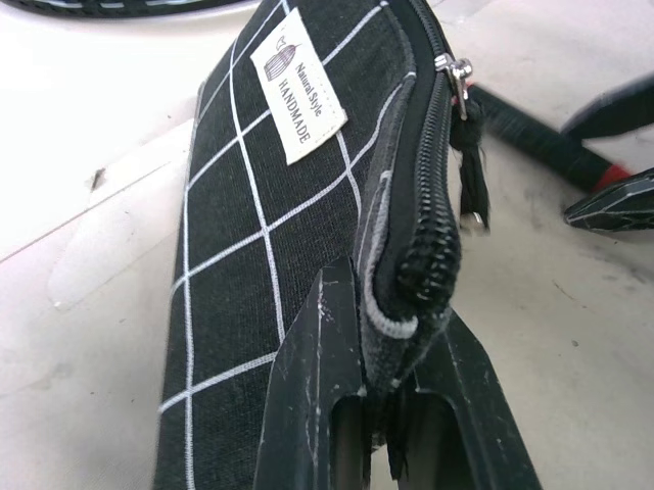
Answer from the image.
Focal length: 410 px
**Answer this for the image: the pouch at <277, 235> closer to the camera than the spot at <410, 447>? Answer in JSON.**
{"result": false}

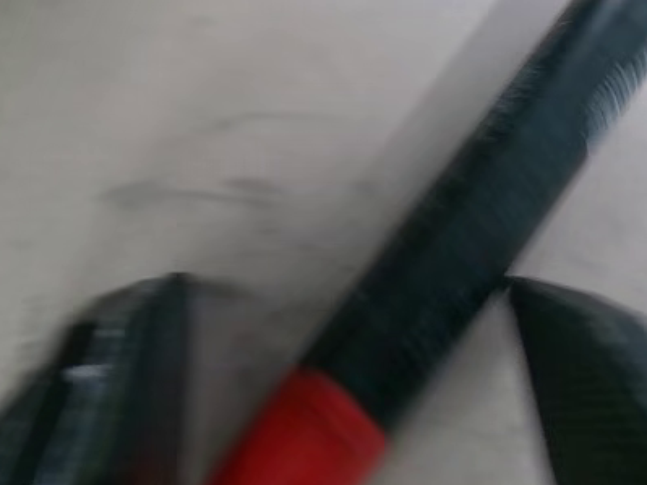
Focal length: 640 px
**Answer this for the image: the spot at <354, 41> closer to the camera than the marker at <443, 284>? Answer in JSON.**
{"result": false}

